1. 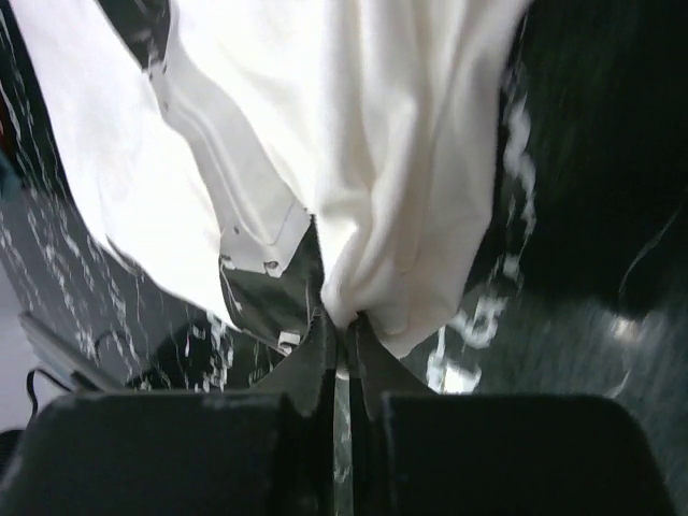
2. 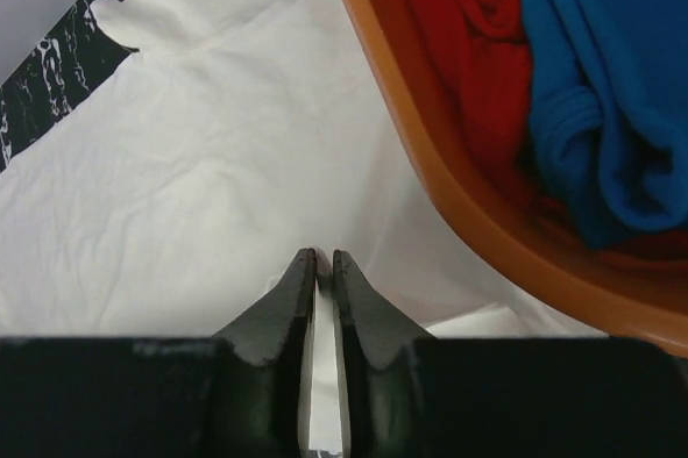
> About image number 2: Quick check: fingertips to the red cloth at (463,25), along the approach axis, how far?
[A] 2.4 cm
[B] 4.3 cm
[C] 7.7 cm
B
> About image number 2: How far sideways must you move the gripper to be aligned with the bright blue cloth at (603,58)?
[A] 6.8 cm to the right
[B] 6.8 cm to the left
A
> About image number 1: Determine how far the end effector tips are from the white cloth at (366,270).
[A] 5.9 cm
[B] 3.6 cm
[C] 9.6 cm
B
